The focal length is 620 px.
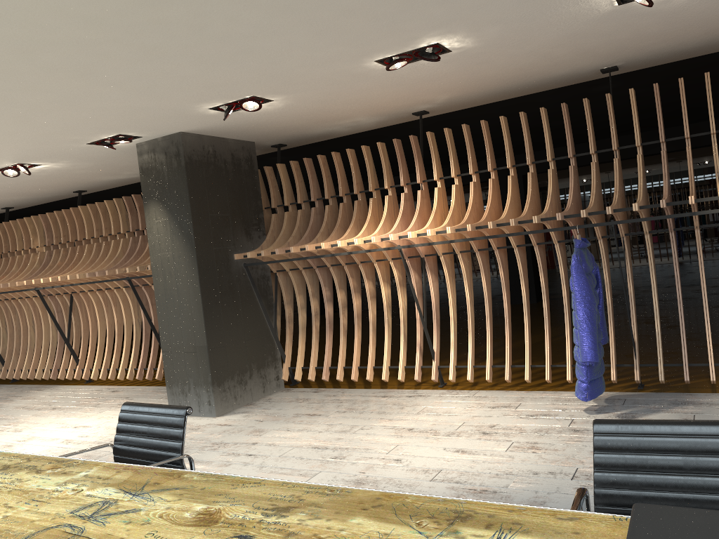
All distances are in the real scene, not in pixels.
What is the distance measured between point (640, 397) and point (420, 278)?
92.0 inches

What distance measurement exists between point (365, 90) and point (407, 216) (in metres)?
1.50

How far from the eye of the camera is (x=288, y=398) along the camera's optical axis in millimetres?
6439

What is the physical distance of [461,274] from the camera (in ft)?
43.6

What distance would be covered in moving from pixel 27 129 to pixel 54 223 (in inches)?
169

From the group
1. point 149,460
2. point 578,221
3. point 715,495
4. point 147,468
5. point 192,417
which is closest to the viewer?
point 715,495

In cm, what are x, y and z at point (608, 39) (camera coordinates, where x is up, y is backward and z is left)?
(162, -460, -184)

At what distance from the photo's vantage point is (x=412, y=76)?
4.98 metres

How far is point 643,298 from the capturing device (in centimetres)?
1098

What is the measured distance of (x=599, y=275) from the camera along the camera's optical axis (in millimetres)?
5076

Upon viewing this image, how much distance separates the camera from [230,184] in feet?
21.4

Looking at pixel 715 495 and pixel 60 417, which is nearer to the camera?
pixel 715 495

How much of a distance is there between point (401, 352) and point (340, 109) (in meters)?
2.48

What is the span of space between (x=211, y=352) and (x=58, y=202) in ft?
22.0

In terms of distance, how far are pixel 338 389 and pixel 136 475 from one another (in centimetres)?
447

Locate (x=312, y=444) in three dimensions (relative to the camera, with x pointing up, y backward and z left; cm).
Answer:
(-143, -480, 36)

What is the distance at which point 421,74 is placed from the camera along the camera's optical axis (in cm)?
493

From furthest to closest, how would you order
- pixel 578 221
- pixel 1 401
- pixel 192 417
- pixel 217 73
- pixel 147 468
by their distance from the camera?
1. pixel 1 401
2. pixel 192 417
3. pixel 578 221
4. pixel 217 73
5. pixel 147 468

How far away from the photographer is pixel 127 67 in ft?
12.9

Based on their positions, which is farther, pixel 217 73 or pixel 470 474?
pixel 217 73

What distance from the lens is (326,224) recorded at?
6.67 metres

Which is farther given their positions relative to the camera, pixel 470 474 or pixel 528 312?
pixel 528 312

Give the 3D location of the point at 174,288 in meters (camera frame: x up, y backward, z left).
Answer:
(-0.30, -6.17, 1.83)
